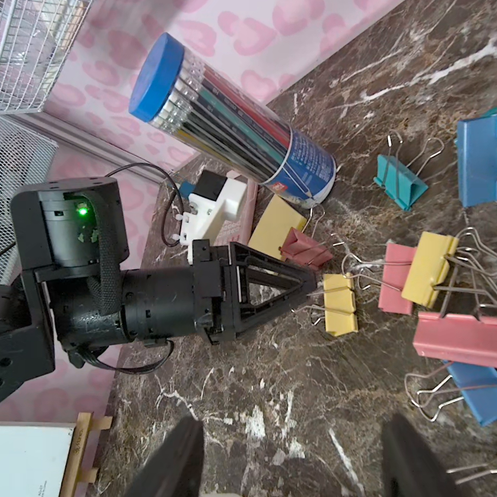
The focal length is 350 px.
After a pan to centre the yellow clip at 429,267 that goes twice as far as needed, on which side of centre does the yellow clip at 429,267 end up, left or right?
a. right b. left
b
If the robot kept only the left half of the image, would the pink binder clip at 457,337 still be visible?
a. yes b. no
b
